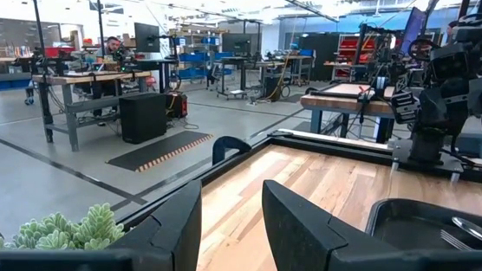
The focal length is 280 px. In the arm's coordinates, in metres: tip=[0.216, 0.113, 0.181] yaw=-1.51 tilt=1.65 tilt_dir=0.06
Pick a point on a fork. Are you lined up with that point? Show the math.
Fork: pixel (447, 237)
Going straight down, the gripper lands: below the image
Gap right in the image ≈ 0.317 m
Gap up in the image ≈ 0.237 m
Image right, in the arm's axes = (cos(yaw), sin(yaw)) = (cos(-1.51), sin(-1.51)) = (0.061, -0.998)
Image up, in the arm's axes = (-sin(yaw), cos(yaw)) = (0.998, 0.061)
Move = gap right × image right + gap up × image up = 0.317 × (0.061, -0.998) + 0.237 × (0.998, 0.061) = (0.256, -0.302) m
New position = tip + move = (0.216, 0.113) + (0.256, -0.302) = (0.472, -0.189) m
Length of the move = √(0.256² + (-0.302)²) = 0.396 m
Lined up (within 0.02 m)? 0.396 ≥ 0.02, so no
